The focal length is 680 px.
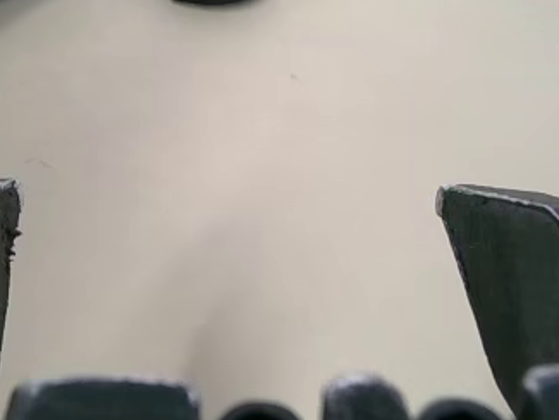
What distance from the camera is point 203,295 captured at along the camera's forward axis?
184 mm

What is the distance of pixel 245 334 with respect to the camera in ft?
0.580

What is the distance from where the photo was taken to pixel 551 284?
81 mm

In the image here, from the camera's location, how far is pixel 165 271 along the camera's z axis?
18.9 cm

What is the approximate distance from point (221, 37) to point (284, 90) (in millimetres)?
45

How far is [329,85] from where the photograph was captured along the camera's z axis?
0.272 meters

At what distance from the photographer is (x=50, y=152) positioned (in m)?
0.216

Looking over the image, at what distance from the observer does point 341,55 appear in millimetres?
292

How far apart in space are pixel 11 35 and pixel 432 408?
262mm

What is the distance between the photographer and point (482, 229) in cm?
9.6

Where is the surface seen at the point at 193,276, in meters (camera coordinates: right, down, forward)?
(-0.024, 0.018, 0.189)

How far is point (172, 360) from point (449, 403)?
0.122 metres

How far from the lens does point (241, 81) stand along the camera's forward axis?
26.6 centimetres

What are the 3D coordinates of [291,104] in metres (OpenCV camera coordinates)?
(0.004, -0.040, 0.259)

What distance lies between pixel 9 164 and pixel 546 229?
0.564 feet

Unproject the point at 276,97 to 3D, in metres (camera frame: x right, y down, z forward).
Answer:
(-0.001, -0.043, 0.261)
